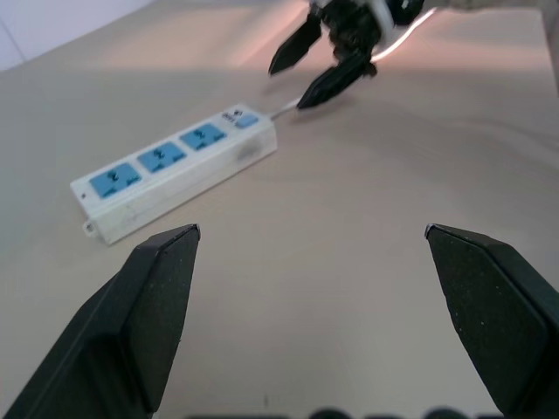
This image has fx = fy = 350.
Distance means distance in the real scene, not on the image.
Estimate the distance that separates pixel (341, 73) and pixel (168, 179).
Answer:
Somewhere around 7.5 in.
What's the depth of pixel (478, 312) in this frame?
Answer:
The depth is 3.0 in.
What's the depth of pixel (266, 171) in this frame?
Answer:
The camera is 12.9 in from pixel (266, 171).
